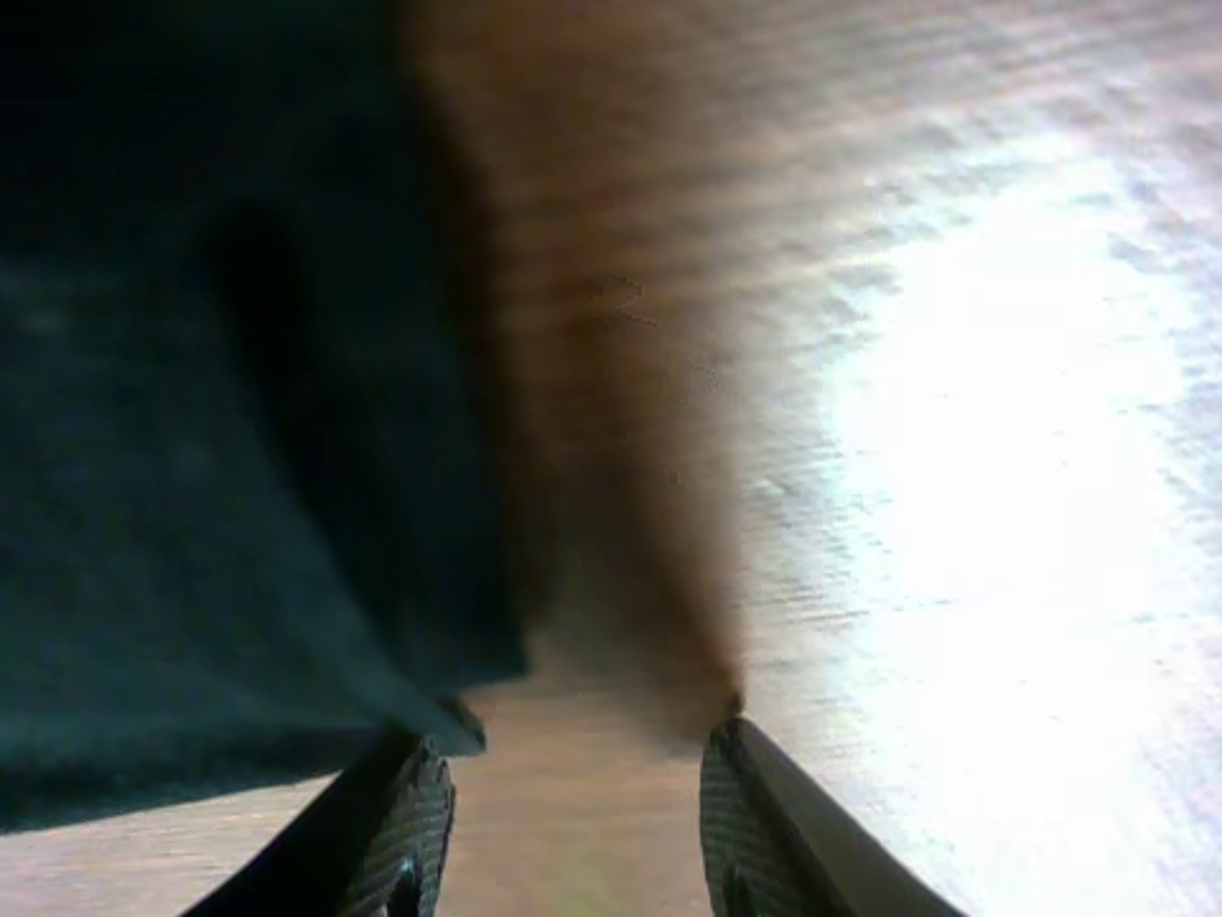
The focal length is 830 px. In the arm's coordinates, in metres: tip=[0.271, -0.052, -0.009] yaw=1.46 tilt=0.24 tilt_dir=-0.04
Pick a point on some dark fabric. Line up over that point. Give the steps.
Dark fabric: at (133, 571)
Where the gripper would land: (568, 733)
Gap right in the image ≈ -0.042 m
Gap up in the image ≈ 0.027 m
Image right, in the arm's axes = (cos(yaw), sin(yaw)) = (cos(1.46), sin(1.46)) = (0.111, 0.994)
Image up, in the arm's axes = (-sin(yaw), cos(yaw)) = (-0.994, 0.111)
Move = gap right × image right + gap up × image up = -0.042 × (0.111, 0.994) + 0.027 × (-0.994, 0.111) = (-0.032, -0.039) m
Target = tip + move = (0.271, -0.052) + (-0.032, -0.039) = (0.239, -0.091) m
Length of the move = √((-0.032)² + (-0.039)²) = 0.050 m
Lined up before moving (within 0.02 m)? 0.050 ≥ 0.02, so no
